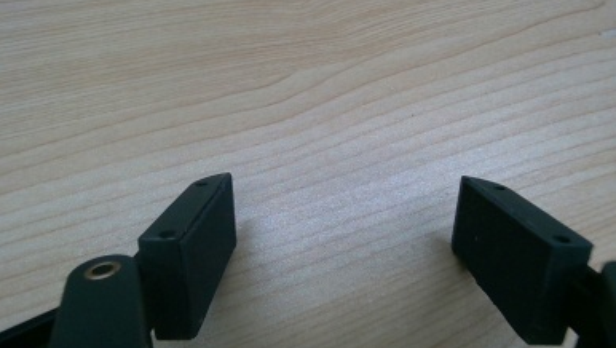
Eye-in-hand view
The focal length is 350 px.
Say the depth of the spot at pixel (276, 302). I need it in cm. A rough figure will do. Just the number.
10
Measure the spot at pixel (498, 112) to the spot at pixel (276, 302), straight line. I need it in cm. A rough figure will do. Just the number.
11
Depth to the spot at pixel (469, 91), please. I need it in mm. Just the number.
142
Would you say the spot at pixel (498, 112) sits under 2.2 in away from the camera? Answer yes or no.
No.
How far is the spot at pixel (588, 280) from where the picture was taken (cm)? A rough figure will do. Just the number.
6
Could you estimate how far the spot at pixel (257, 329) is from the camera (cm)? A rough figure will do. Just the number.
10
